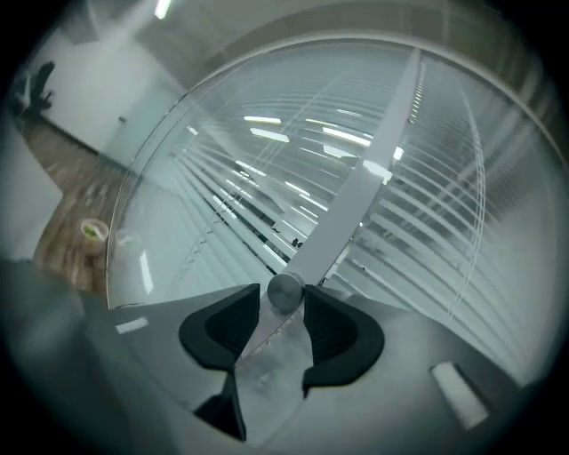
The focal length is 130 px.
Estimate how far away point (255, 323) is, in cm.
7.0
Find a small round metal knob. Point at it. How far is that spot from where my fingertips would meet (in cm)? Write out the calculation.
Where the fingertips would meet: at (276, 287), depth ≈ 10.7 cm
Small round metal knob: at (285, 292), depth ≈ 8.3 cm
Ahead = object depth - fingertip depth = 8.3 - 10.7 = -2.4 cm
Right of the fingertips ≈ 0.8 cm
Down from the fingertips ≈ -0.8 cm
Total distance = √(ahead² + right² + down²) = √((-2.4)² + 0.8² + (-0.8)²) = 2.7 cm
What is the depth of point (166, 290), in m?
0.22
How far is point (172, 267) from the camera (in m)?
0.23
